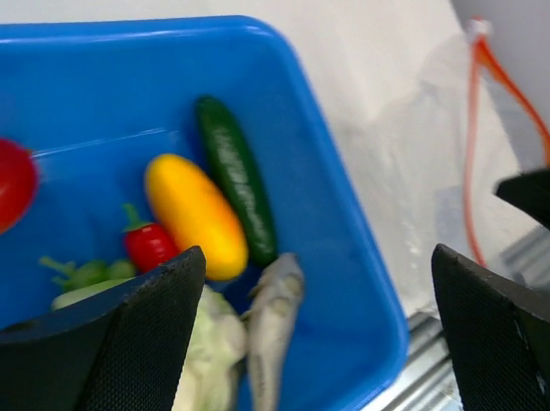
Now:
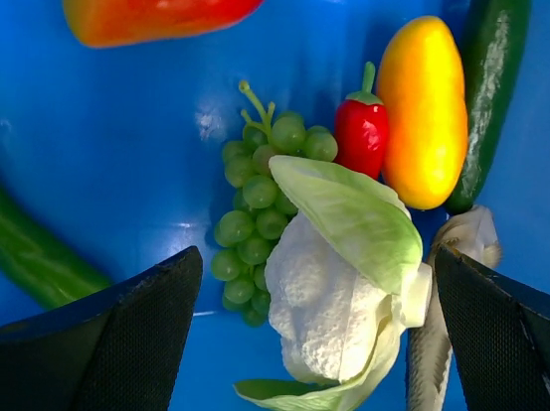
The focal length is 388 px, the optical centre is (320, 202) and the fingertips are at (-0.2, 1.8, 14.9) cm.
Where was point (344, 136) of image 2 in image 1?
[135, 257]
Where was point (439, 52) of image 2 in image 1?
[175, 173]
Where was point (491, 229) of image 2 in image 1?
[292, 265]
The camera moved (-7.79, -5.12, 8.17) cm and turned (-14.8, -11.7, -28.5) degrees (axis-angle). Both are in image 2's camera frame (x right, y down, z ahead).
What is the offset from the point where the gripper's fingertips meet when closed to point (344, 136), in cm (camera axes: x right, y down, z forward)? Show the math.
Same point in image 1: (135, 257)
Lens distortion: small
With the camera's turn undone = (135, 257) rotated by (14.8, 11.7, 28.5) degrees = (240, 88)
Parallax in x = 240 - 344 = -104 px
Pixels from centre = 240 - 320 = -80 px
Depth = (focal length * move right - pixels from centre * move ahead) / parallax = (388 * (-7.79) - (-80) * 8.17) / (-104) = (-3022.52 - (-653.6)) / (-104) = -2368.92 / (-104) = 22.8 cm
Right of the camera = (x - centre x) * depth / focal length = (344 - 320) * 22.8 / 388 = 1.4 cm
Down from the camera = (y - centre y) * depth / focal length = (136 - 202) * 22.8 / 388 = -3.9 cm
From the fingertips = (right, down, depth) - fingertips = (1.4, -3.9, 22.8) - (-0.2, 1.8, 14.9) = (1.6, -5.7, 7.9) cm
Would closing now pinch that exact spot? no
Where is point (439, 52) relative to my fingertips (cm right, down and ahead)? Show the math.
Same point in image 1: (175, 173)
Lens distortion: small
With the camera's turn undone = (175, 173) rotated by (14.8, 11.7, 28.5) degrees = (307, 26)
Parallax in x = 307 - 439 = -132 px
Pixels from centre = 307 - 320 = -13 px
Depth = (focal length * move right - pixels from centre * move ahead) / parallax = (388 * (-7.79) - (-13) * 8.17) / (-132) = (-3022.52 - (-106.21)) / (-132) = -2916.31 / (-132) = 22.1 cm
Right of the camera = (x - centre x) * depth / focal length = (439 - 320) * 22.1 / 388 = 6.8 cm
Down from the camera = (y - centre y) * depth / focal length = (52 - 202) * 22.1 / 388 = -8.5 cm
From the fingertips = (right, down, depth) - fingertips = (6.8, -8.5, 22.1) - (-0.2, 1.8, 14.9) = (7.0, -10.3, 7.2) cm
Would closing now pinch that exact spot? no
